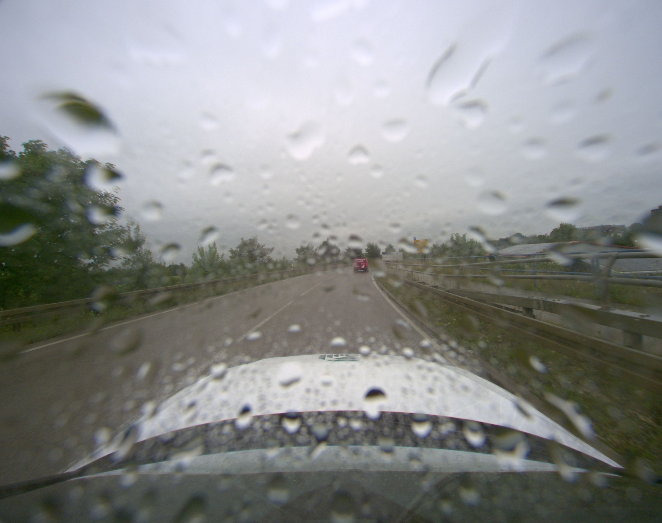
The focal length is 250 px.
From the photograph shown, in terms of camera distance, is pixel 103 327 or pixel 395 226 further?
pixel 395 226

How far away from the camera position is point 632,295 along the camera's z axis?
17.9 feet

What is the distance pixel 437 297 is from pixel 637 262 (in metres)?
28.0

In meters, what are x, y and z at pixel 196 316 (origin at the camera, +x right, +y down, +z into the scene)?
(-4.00, 1.60, 7.14)

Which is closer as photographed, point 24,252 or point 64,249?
point 24,252

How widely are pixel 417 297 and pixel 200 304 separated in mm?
7762

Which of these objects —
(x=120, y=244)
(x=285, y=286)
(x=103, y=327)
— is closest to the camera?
(x=103, y=327)

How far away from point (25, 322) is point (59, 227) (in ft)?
15.9

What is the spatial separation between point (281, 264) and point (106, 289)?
26.5 meters

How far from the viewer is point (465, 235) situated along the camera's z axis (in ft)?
111

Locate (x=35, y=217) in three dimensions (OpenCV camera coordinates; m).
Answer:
(-9.20, -1.28, 7.60)

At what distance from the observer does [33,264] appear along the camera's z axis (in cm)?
777

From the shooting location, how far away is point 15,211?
6764 mm

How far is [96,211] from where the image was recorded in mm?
9788

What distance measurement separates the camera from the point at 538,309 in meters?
3.46

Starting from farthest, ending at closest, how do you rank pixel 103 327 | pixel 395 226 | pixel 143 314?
pixel 395 226, pixel 143 314, pixel 103 327

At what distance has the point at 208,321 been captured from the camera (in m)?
6.42

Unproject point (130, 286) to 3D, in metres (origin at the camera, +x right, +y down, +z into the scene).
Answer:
(-10.94, 1.38, 13.18)

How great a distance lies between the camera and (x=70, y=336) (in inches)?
210

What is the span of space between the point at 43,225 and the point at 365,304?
1060cm

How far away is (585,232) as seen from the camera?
215ft

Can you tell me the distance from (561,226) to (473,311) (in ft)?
285

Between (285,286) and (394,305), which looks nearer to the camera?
(394,305)
